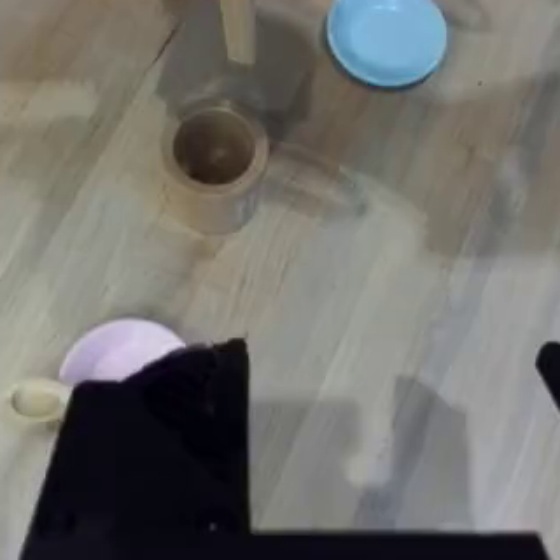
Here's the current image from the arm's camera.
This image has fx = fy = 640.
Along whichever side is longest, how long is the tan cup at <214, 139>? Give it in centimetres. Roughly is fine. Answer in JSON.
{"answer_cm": 7}

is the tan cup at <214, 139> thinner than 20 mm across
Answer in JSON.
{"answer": false}

